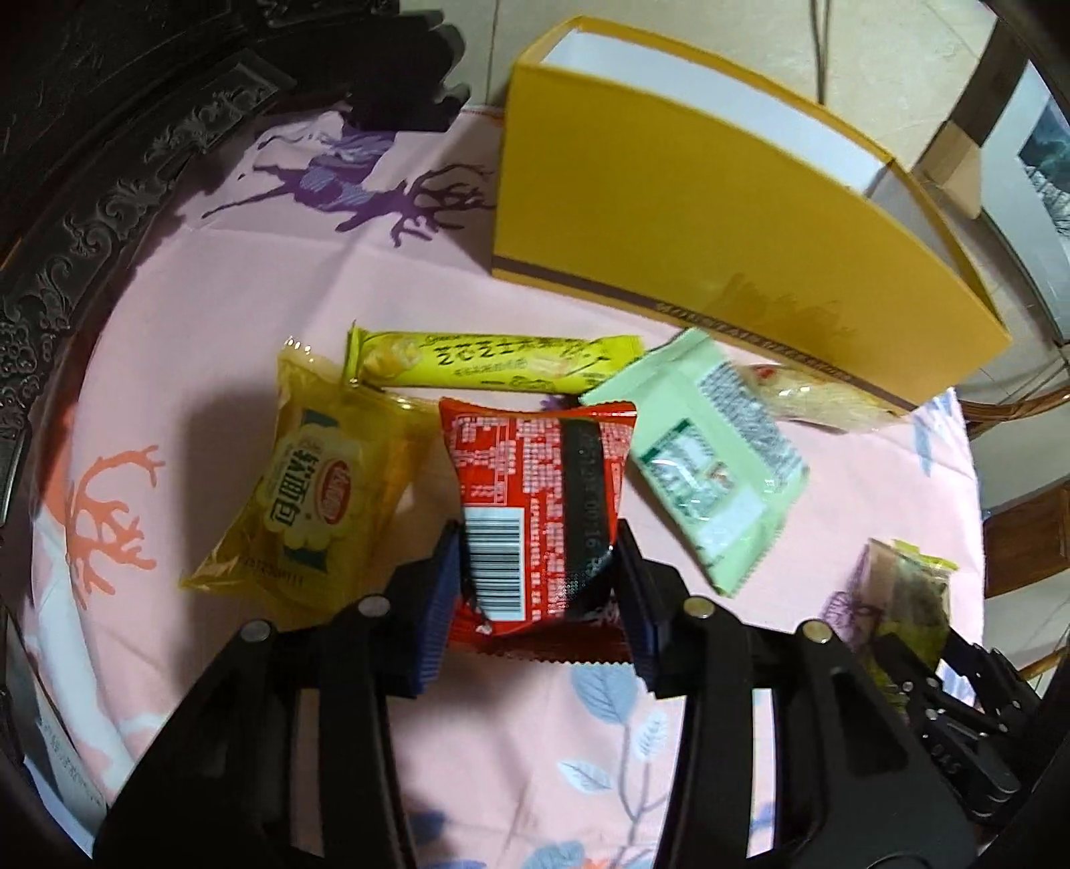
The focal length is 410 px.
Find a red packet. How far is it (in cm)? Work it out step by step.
Position in the image: (540, 480)
Edge pixels: (533, 627), (537, 412)
Size in the image = sqrt((537 - 533)**2 + (627 - 412)**2) = 215 px
Physical size ~ 6.0 cm
Distance = focal length * physical size / size in the image = 410 * 6.0 / 215 = 11.4 cm
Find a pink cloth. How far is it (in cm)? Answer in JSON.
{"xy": [332, 227], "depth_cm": 21.4}
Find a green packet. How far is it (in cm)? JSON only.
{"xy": [711, 450], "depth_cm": 16.4}
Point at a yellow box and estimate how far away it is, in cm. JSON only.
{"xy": [674, 185], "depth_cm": 13.6}
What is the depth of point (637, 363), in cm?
17.9
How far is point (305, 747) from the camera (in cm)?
10.7
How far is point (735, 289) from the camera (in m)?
0.177
